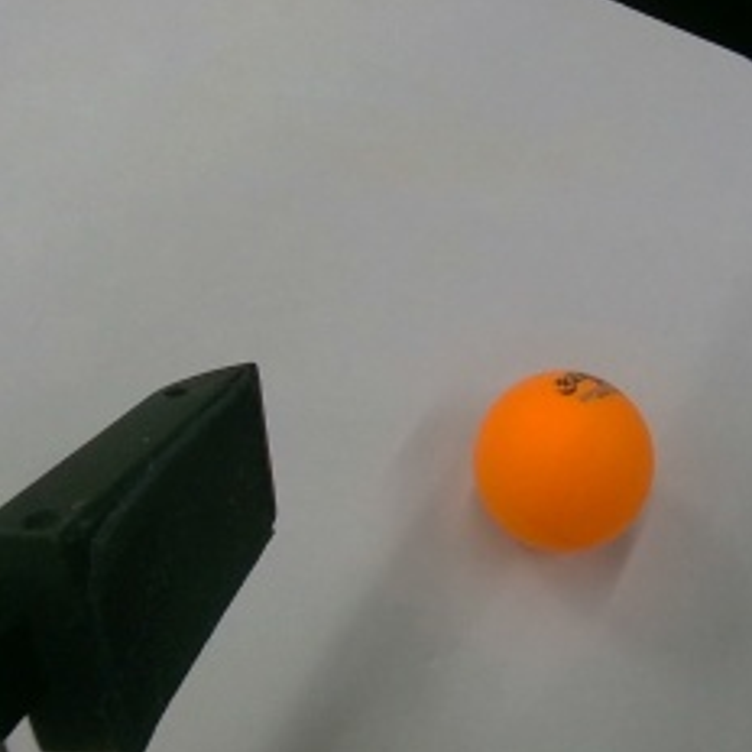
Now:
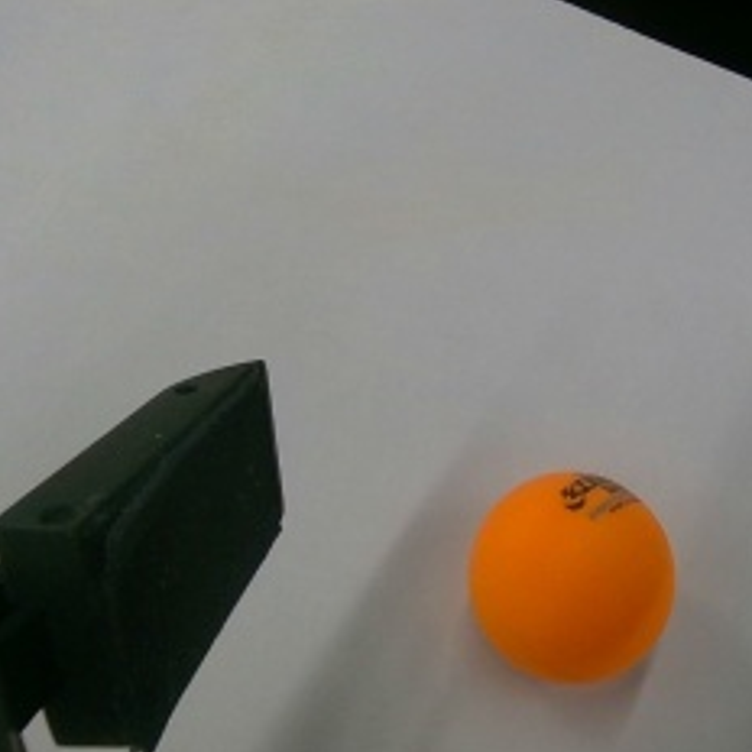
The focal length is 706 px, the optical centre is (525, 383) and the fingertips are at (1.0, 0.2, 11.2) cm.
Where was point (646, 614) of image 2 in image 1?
[630, 488]
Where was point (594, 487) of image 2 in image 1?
[583, 379]
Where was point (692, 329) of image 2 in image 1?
[672, 265]
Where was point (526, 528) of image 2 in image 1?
[524, 415]
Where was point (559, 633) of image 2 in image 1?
[554, 501]
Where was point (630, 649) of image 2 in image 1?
[616, 519]
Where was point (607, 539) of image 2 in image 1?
[595, 422]
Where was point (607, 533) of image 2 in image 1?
[595, 417]
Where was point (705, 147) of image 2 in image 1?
[689, 111]
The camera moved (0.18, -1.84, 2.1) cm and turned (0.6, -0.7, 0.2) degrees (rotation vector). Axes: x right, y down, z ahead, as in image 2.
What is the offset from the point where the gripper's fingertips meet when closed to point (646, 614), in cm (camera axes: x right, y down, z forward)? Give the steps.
In image 1: (630, 488)
Lens distortion: small
Without the rotation = (630, 488) rotated by (-0.6, 0.7, -0.2) degrees = (639, 495)
Parallax in y = 495 - 614 = -119 px
Pixels from centre = 495 - 383 = 112 px
Depth = (focal length * move down - pixels from centre * move ahead) / parallax = (706 * (-1.84) - 112 * 2.1) / (-119) = (-1299.04 - 235.2) / (-119) = -1534.24 / (-119) = 12.9 cm
Right of the camera = (x - centre x) * depth / focal length = (646 - 525) * 12.9 / 706 = 2.2 cm
Down from the camera = (y - centre y) * depth / focal length = (614 - 383) * 12.9 / 706 = 4.2 cm
From the fingertips = (right, down, depth) - fingertips = (2.2, 4.2, 12.9) - (1.0, 0.2, 11.2) = (1.2, 4.0, 1.7) cm
Between the fingers? no
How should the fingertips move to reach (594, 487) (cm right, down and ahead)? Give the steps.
In image 1: (583, 379)
Lens distortion: small
Without the rotation = (583, 379) rotated by (-0.6, 0.7, -0.2) degrees = (592, 386)
Parallax in y = 386 - 487 = -101 px
Pixels from centre = 386 - 383 = 3 px
Depth = (focal length * move down - pixels from centre * move ahead) / parallax = (706 * (-1.84) - 3 * 2.1) / (-101) = (-1299.04 - 6.3) / (-101) = -1305.34 / (-101) = 12.9 cm
Right of the camera = (x - centre x) * depth / focal length = (594 - 525) * 12.9 / 706 = 1.3 cm
Down from the camera = (y - centre y) * depth / focal length = (487 - 383) * 12.9 / 706 = 1.9 cm
From the fingertips = (right, down, depth) - fingertips = (1.3, 1.9, 12.9) - (1.0, 0.2, 11.2) = (0.3, 1.7, 1.7) cm
Between the fingers? no
